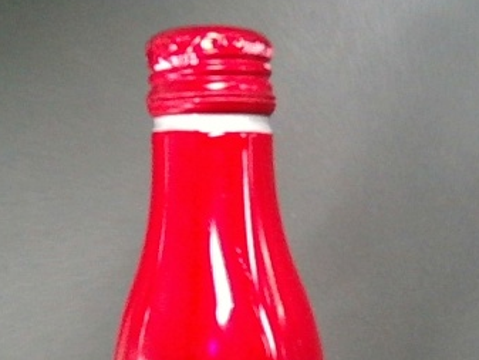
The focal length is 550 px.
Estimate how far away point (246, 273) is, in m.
0.099
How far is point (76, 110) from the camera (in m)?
0.261
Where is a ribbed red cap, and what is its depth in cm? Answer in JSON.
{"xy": [208, 69], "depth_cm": 9.7}
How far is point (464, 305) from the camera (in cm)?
27.9
